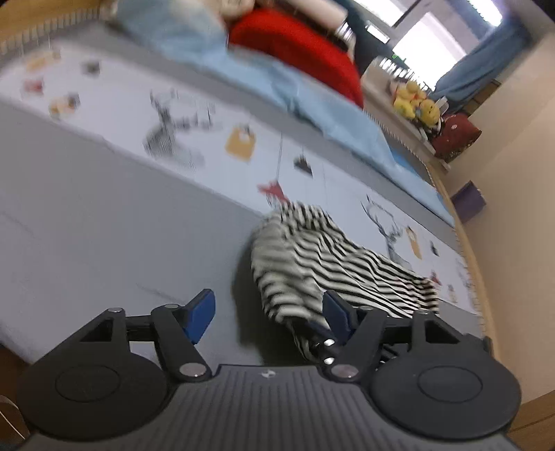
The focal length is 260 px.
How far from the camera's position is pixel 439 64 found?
155.4 cm

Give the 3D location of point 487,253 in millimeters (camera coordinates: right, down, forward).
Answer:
(1304, 127, 1165)

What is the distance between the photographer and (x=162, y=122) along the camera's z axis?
455 millimetres

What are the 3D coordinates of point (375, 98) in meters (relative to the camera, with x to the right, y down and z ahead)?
(0.579, -0.751, 1.229)

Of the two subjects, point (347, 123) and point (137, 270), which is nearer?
point (137, 270)

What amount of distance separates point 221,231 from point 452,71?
2.221 m

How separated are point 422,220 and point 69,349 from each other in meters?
1.066

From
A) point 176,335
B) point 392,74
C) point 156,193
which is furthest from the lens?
point 392,74

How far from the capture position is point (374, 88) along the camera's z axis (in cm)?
127.7

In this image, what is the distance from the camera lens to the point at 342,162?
76.7 cm

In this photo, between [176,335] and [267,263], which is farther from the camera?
[267,263]

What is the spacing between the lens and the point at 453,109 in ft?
4.946

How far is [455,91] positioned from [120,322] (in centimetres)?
229.3

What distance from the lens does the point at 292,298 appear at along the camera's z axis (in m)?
0.288

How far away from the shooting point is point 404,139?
1384 millimetres

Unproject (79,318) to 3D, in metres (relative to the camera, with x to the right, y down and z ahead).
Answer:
(-0.218, 0.097, 0.221)

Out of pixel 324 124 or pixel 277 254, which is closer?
pixel 277 254

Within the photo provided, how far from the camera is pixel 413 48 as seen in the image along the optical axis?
5.034 ft

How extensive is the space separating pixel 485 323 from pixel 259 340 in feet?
3.441

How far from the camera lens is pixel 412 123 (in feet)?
4.464

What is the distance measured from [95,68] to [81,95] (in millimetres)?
142

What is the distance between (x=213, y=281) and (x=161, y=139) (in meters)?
0.284

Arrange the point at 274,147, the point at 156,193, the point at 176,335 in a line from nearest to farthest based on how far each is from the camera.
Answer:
the point at 176,335, the point at 156,193, the point at 274,147
